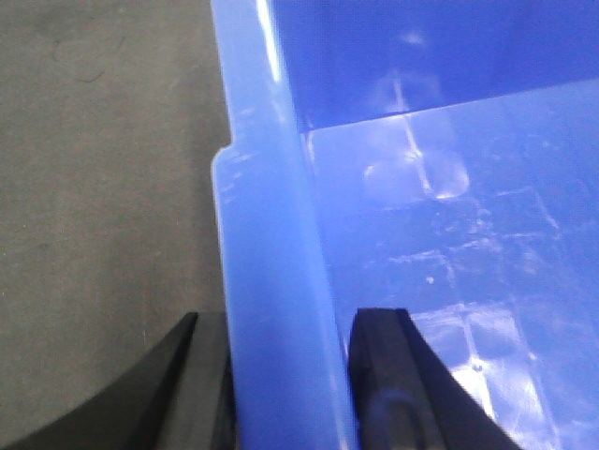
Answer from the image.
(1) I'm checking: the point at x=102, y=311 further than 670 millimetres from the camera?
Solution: No
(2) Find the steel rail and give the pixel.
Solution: I don't see any steel rail in this image.
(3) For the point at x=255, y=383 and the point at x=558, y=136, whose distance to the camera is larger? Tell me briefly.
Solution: The farther one is the point at x=558, y=136.
